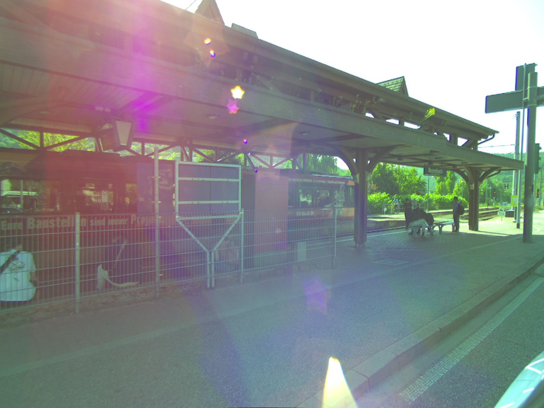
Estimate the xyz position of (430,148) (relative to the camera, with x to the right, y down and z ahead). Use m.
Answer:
(5.13, -1.73, 11.00)

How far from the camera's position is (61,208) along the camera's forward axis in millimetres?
12090

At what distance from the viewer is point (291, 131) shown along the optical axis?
26.7 ft

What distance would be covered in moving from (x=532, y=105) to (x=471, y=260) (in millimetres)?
7986

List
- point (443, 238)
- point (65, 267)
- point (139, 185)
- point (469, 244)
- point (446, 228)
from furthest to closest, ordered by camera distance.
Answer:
point (446, 228) → point (443, 238) → point (469, 244) → point (65, 267) → point (139, 185)

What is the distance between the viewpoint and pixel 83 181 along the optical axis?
1255 cm

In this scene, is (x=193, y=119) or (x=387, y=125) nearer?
(x=193, y=119)

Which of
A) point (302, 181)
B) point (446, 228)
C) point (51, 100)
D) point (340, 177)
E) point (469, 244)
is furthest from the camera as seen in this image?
point (340, 177)

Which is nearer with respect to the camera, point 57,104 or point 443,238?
point 57,104

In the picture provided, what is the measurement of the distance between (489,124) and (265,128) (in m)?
13.7

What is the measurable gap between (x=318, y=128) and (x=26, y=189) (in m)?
10.3

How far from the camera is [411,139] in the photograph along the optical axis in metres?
9.14

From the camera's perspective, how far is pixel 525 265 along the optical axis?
7.49 metres

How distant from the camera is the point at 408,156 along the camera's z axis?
13516mm

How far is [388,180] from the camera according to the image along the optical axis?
1935 inches

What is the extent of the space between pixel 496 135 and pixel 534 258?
10375 mm

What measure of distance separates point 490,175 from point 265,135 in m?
14.5

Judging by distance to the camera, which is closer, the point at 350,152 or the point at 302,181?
the point at 350,152

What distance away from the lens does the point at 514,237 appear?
46.4 ft

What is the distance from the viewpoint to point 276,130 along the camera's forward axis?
7984 mm

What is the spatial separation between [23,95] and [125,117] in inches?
61.6

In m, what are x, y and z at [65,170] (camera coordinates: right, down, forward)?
(-7.55, -1.18, 12.16)

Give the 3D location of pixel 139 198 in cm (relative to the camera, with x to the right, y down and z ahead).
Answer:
(-189, -7, 476)
